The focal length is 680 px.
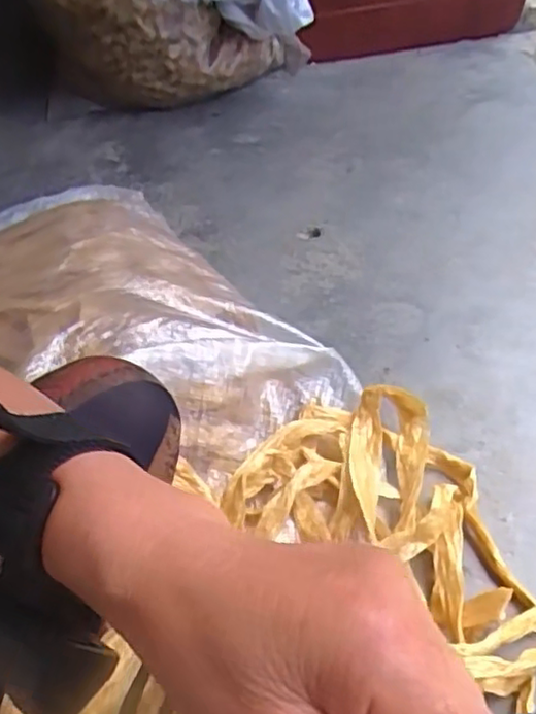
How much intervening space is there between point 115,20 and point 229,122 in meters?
0.26

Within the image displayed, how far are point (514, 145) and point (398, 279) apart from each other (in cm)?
43.7

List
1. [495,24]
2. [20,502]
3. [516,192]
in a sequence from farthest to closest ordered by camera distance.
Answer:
1. [495,24]
2. [516,192]
3. [20,502]

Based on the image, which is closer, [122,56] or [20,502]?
[20,502]

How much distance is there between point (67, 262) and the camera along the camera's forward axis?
82.2cm

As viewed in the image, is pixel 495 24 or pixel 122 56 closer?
pixel 122 56

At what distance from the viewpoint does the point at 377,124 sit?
1.32 meters

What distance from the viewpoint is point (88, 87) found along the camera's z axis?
134.7 centimetres

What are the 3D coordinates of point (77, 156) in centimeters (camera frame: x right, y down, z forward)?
(-36.0, -37.8, 128.9)

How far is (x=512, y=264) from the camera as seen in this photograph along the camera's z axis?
1.03m

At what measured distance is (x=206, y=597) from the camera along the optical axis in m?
0.18

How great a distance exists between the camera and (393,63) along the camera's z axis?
1.49m

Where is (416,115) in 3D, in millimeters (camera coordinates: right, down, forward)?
(283, -458, 1324)

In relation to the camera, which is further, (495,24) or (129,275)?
(495,24)

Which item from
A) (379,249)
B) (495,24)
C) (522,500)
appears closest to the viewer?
(522,500)

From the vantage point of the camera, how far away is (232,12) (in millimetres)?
1240

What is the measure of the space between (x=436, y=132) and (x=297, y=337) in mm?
653

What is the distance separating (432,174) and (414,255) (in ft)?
0.79

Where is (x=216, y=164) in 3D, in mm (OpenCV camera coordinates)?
(-95, -352, 1260)

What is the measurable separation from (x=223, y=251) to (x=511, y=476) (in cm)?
54.2

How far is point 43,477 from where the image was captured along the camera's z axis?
8.85 inches

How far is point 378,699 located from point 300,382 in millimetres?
646

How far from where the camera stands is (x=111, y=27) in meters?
1.24
